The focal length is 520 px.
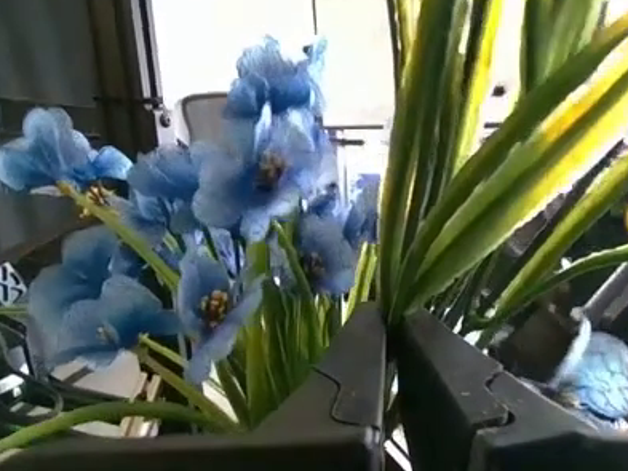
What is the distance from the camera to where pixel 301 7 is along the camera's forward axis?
2980 mm

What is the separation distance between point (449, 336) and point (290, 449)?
0.055 metres

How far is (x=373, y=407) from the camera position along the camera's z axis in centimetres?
6.3

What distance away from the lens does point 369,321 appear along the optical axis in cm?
9.3

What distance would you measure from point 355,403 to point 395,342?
0.099 feet

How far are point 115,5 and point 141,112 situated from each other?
0.062 meters

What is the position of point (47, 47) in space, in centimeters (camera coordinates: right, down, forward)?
(-99.6, -70.7, 201.2)

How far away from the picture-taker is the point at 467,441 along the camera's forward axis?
0.060 m

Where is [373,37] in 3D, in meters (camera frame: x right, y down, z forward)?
(0.311, -1.029, 2.684)

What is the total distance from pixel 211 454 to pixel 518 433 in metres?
0.037

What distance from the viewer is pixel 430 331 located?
0.087 meters

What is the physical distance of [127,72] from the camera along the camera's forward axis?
32.2cm

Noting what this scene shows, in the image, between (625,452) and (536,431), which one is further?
(536,431)

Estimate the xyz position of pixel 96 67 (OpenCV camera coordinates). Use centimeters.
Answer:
(-13.1, -10.1, 32.3)

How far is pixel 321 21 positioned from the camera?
279.1 centimetres

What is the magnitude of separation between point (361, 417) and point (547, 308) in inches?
6.59

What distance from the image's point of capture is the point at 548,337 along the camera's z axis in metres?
0.200

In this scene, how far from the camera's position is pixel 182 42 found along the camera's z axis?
330.2cm
